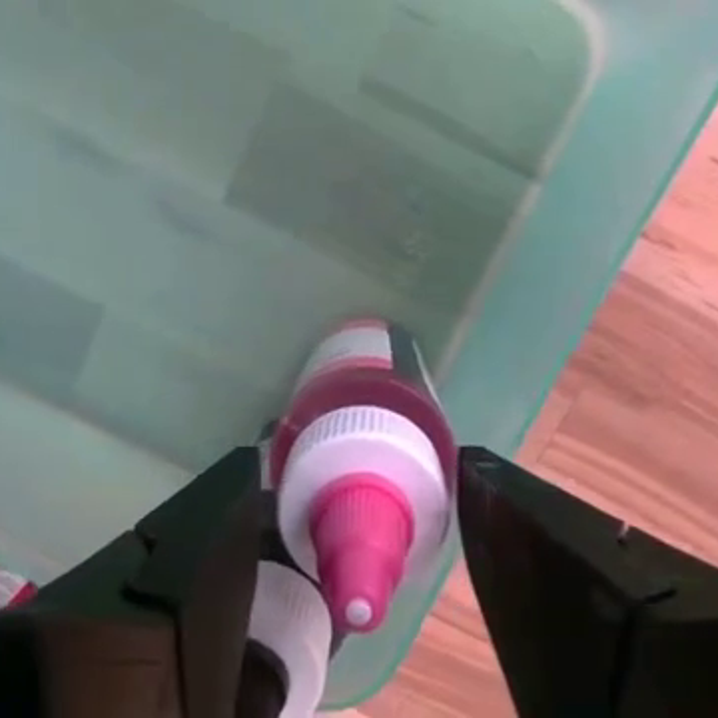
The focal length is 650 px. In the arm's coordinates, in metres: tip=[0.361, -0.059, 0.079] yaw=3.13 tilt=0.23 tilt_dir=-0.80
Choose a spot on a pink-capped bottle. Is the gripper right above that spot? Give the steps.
Pink-capped bottle: at (358, 469)
Going straight down, the gripper lands at: (366, 473)
Error right in the picture ≈ -0.001 m
Error up in the picture ≈ 0.002 m
Picture right, in the arm's axes = (cos(yaw), sin(yaw)) = (cos(3.13), sin(3.13)) = (-1.000, 0.012)
Picture up, in the arm's axes = (-sin(yaw), cos(yaw)) = (-0.012, -1.000)
Move = error right * picture right + error up * picture up = -0.001 * (-1.000, 0.012) + 0.002 * (-0.012, -1.000) = (0.001, -0.002) m
Goal = tip + move = (0.361, -0.059) + (0.001, -0.002) = (0.362, -0.061) m
Distance to move = sqrt(0.001^2 + (-0.002)^2) = 0.002 m
Lined up (within 0.02 m)? 0.002 < 0.02, so yes
